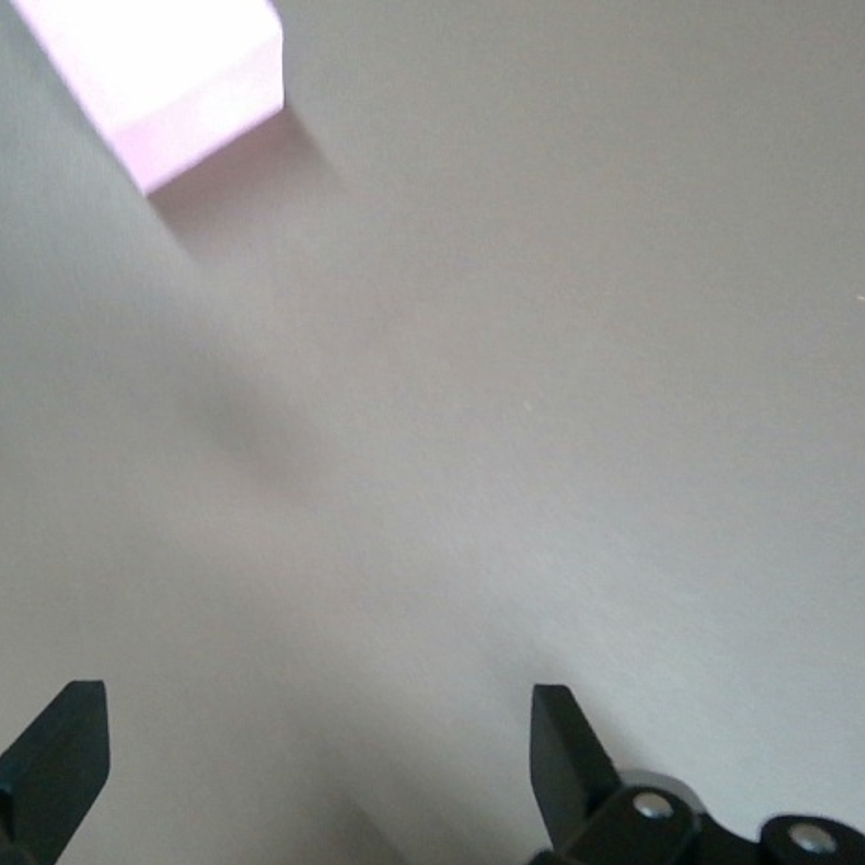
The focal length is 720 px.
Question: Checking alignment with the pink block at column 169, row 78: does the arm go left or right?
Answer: With the gripper as reference, the pink block at column 169, row 78 sits to the left.

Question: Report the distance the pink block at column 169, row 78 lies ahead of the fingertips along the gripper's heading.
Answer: Moving straight along its axis, the tool tip reaches the level of the pink block at column 169, row 78 after 6.2 cm.

